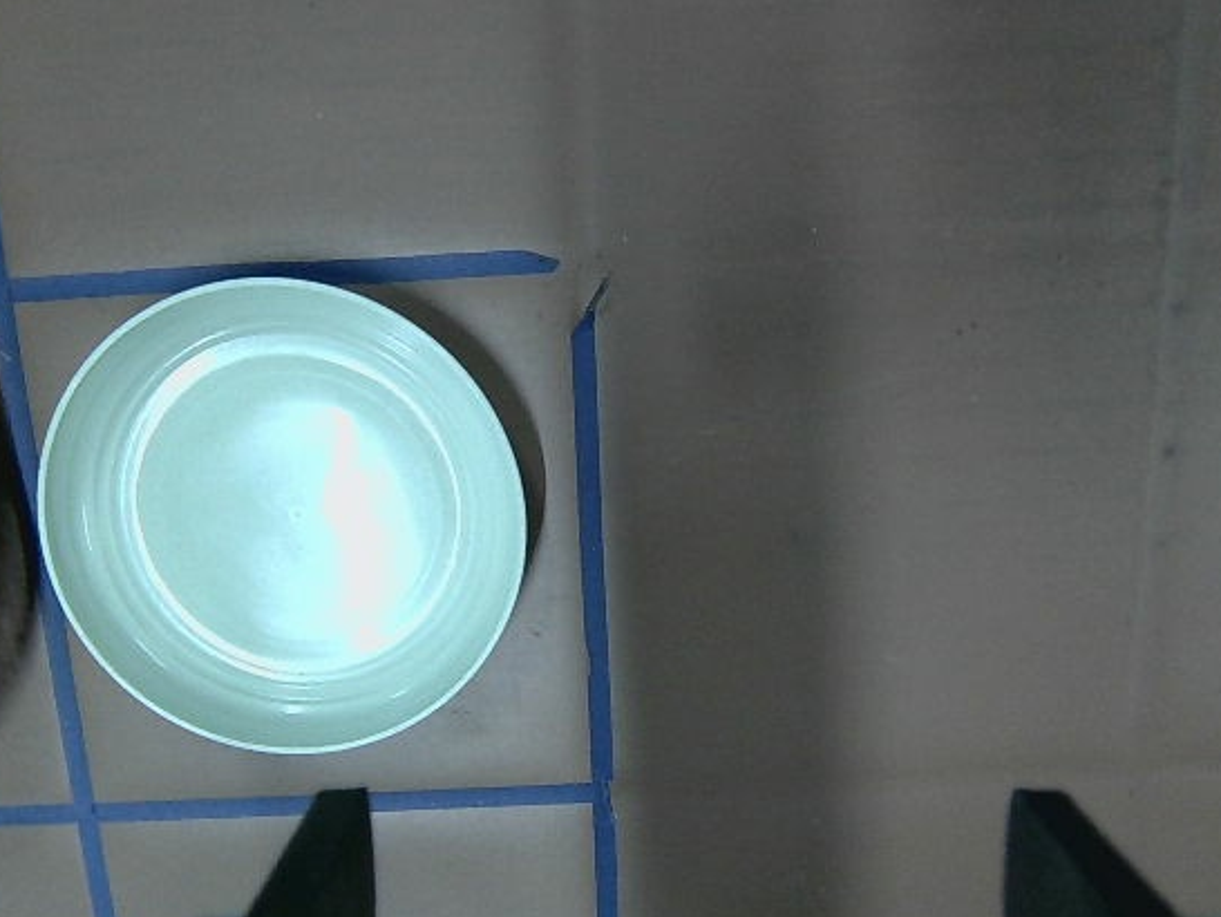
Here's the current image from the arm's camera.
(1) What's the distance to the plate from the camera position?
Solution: 43.9 cm.
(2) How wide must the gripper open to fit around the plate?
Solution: 19.5 cm.
